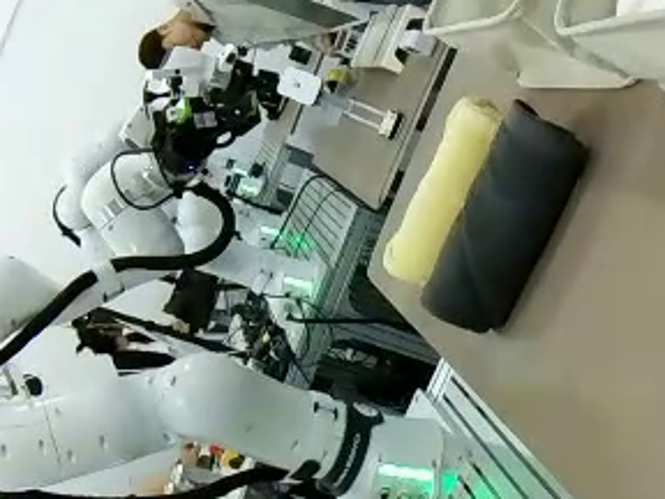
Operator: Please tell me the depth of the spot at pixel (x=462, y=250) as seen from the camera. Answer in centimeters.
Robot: Approx. 77.0 cm
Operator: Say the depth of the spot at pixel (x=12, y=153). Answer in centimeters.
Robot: Approx. 420.6 cm
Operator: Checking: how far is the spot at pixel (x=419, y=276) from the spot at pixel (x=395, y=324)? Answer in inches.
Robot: Approx. 49.7 in
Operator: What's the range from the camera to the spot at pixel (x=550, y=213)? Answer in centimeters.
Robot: Approx. 74.1 cm
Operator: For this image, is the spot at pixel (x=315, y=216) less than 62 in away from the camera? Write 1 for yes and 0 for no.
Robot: 0
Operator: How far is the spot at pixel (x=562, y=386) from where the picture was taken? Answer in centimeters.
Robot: Approx. 65.1 cm
